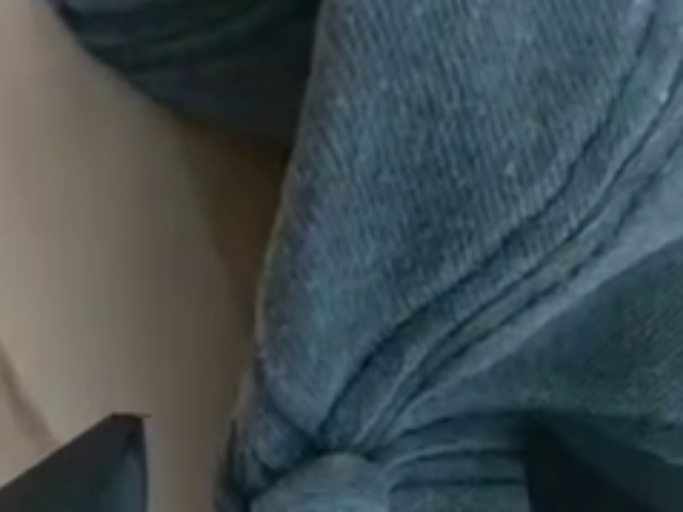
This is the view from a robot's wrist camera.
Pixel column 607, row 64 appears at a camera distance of 3.5 in.
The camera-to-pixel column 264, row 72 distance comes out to 5.4 in.
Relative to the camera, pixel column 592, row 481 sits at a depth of 3.6 in.
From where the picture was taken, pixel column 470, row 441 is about 4.2 in away.
